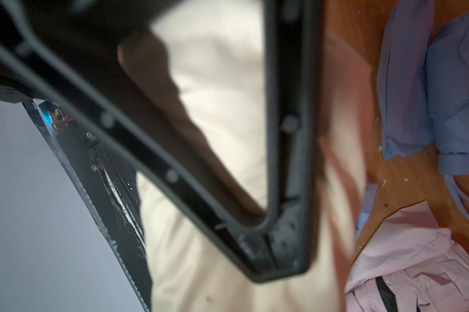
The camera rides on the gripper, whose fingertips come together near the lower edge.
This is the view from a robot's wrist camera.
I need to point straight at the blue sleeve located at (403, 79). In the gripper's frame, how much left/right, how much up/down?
right by 17.4 centimeters / up by 7.7 centimeters
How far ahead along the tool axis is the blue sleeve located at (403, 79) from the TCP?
18.9 centimeters
